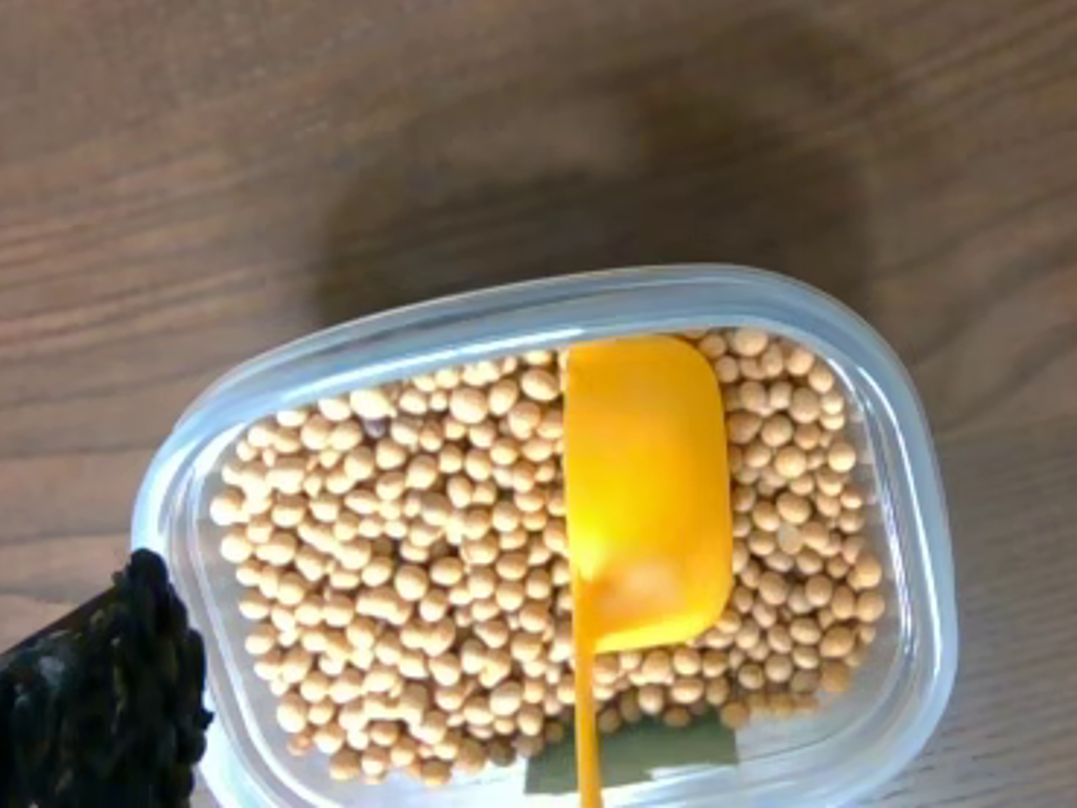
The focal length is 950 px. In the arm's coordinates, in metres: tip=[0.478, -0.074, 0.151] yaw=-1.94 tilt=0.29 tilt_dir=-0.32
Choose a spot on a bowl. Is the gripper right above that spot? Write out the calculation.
Bowl: at (818, 759)
Where the gripper would land: (641, 385)
Error right in the image ≈ 0.038 m
Error up in the image ≈ -0.083 m
Image right, in the arm's axes = (cos(yaw), sin(yaw)) = (cos(-1.94), sin(-1.94)) = (-0.361, -0.933)
Image up, in the arm's axes = (-sin(yaw), cos(yaw)) = (0.933, -0.361)
Move = error right × image right + error up × image up = 0.038 × (-0.361, -0.933) + (-0.083) × (0.933, -0.361) = (-0.091, -0.005) m
Goal = tip + move = (0.478, -0.074) + (-0.091, -0.005) = (0.387, -0.079) m
Distance to move = √((-0.091)² + (-0.005)²) = 0.091 m
Lined up (within 0.02 m)? 0.091 ≥ 0.02, so no
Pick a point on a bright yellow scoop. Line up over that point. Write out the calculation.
Bright yellow scoop: at (643, 424)
Where the gripper would land: (641, 385)
Error right in the image ≈ 0.001 m
Error up in the image ≈ -0.007 m
Image right, in the arm's axes = (cos(yaw), sin(yaw)) = (cos(-1.94), sin(-1.94)) = (-0.361, -0.933)
Image up, in the arm's axes = (-sin(yaw), cos(yaw)) = (0.933, -0.361)
Move = error right × image right + error up × image up = 0.001 × (-0.361, -0.933) + (-0.007) × (0.933, -0.361) = (-0.007, 0.002) m
Goal = tip + move = (0.478, -0.074) + (-0.007, 0.002) = (0.471, -0.072) m
Distance to move = √((-0.007)² + 0.002²) = 0.007 m
Lined up to begin with (within 0.02 m)? 0.007 < 0.02, so yes
